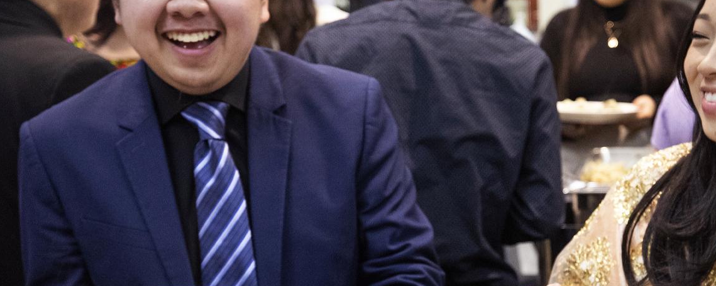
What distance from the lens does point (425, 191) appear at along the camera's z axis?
8.42 feet

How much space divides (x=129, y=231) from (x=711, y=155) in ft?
3.20

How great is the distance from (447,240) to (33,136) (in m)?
1.23

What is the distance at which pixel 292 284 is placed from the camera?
5.24 ft

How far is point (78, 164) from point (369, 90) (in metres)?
0.50

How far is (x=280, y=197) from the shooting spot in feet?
5.18

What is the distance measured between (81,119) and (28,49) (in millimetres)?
817

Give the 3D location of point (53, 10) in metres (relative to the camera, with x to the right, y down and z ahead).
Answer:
(-0.79, -0.35, 2.55)

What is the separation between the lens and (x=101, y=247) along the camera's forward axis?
1590 millimetres

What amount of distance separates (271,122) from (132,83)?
0.25 m

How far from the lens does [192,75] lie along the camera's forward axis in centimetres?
156

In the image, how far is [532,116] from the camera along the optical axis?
8.63 ft

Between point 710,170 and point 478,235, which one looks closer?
point 710,170

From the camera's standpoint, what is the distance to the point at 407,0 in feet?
8.68

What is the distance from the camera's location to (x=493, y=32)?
2.61 m

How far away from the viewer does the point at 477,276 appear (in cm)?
258

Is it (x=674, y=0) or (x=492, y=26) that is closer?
(x=492, y=26)

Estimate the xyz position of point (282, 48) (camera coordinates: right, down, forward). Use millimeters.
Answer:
(-284, -360, 3658)

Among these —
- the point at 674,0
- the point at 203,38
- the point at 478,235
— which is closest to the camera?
the point at 203,38

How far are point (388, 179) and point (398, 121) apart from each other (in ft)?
2.90

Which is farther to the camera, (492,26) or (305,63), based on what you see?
(492,26)

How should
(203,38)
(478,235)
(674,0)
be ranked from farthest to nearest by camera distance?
(674,0)
(478,235)
(203,38)

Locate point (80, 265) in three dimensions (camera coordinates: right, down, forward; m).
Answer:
(-0.46, 0.20, 1.62)
